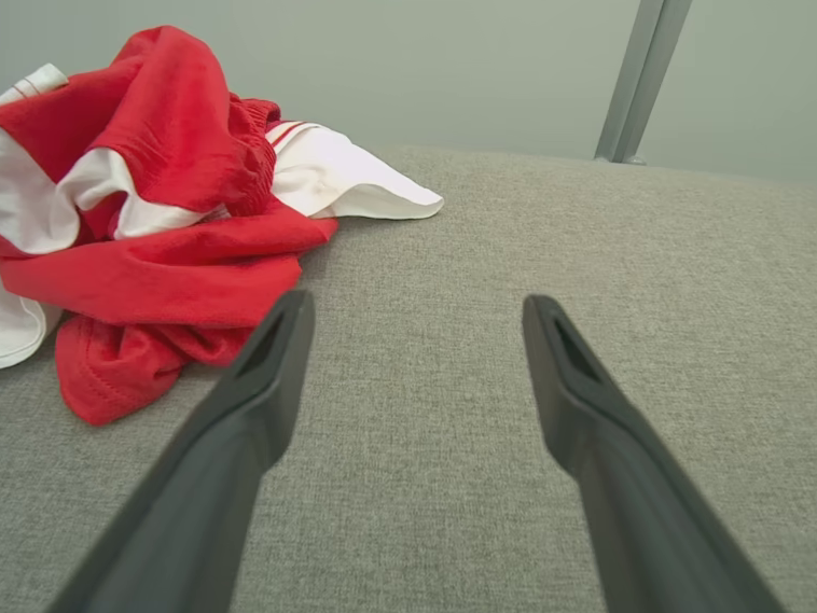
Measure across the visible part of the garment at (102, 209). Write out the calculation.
True size ≈ 13.1 cm
Endpoints: (73, 77), (146, 404)
Apparent size = sqrt((146 - 73)^2 + (404 - 77)^2) = 335 px
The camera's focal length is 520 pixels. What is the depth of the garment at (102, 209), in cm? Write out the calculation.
Depth = focal length * true size / apparent size = 520 * 13.1 / 335 = 20.3 cm
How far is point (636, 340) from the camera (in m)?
0.252
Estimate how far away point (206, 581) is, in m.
0.063
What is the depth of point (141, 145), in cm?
21.4
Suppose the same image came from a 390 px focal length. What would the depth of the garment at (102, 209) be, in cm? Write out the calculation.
Depth = focal length * true size / apparent size = 390 * 13.1 / 335 = 15.3 cm
